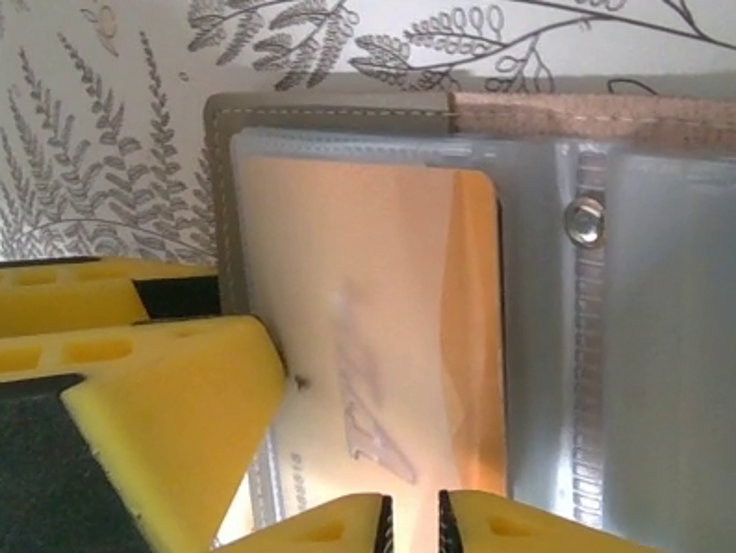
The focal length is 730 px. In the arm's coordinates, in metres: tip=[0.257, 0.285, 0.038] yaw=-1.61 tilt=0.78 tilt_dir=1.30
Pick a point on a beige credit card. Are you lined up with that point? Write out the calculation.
Beige credit card: pixel (371, 257)
Where the gripper would land if it went straight down: (498, 468)
Gap right in the image ≈ -0.022 m
Gap up in the image ≈ 0.028 m
Image right, in the arm's axes = (cos(yaw), sin(yaw)) = (cos(-1.61), sin(-1.61)) = (-0.039, -0.999)
Image up, in the arm's axes = (-sin(yaw), cos(yaw)) = (0.999, -0.039)
Move = gap right × image right + gap up × image up = -0.022 × (-0.039, -0.999) + 0.028 × (0.999, -0.039) = (0.029, 0.021) m
Goal = tip + move = (0.257, 0.285) + (0.029, 0.021) = (0.286, 0.306) m
Length of the move = √(0.029² + 0.021²) = 0.036 m
Lined up (within 0.02 m)? 0.036 ≥ 0.02, so no
